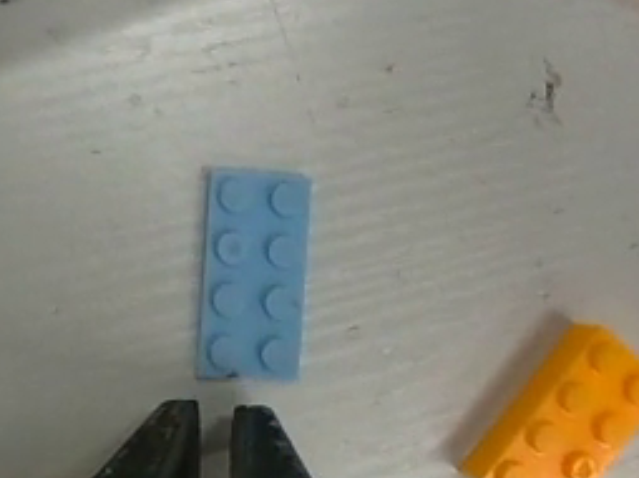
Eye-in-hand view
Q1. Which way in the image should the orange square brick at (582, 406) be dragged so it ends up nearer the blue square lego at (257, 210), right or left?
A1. Left.

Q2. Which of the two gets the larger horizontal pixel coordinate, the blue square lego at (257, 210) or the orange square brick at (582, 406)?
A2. The orange square brick.

